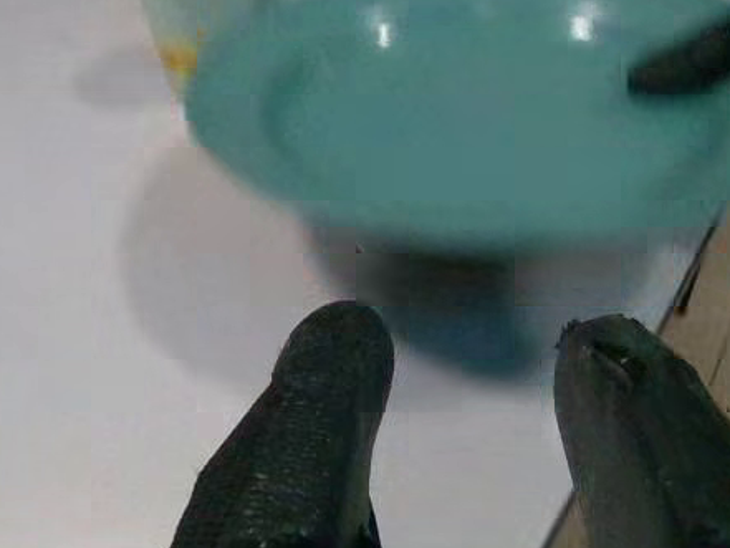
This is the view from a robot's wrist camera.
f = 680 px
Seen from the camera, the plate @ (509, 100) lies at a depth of 28.9cm.
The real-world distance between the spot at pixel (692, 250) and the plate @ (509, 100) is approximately 9.9cm.
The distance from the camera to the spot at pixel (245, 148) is 24.2cm.
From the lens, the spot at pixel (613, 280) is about 25.3cm away.
